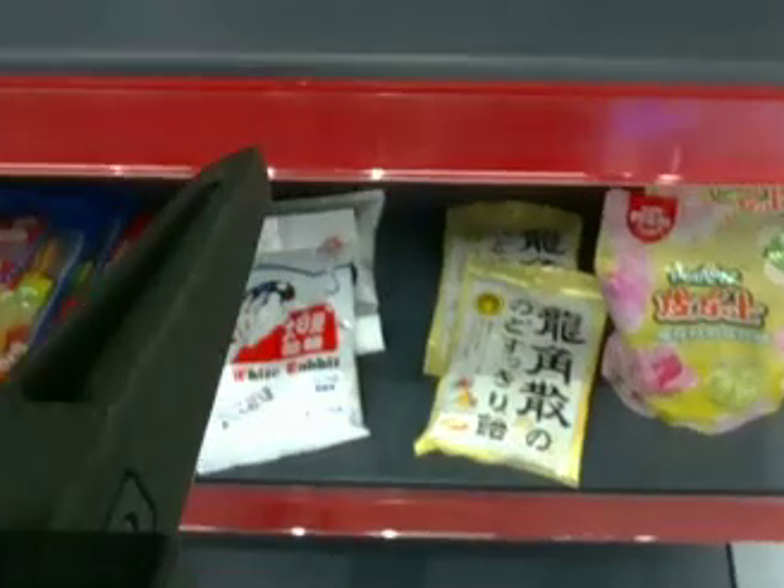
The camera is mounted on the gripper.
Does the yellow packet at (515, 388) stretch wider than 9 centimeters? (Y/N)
Y
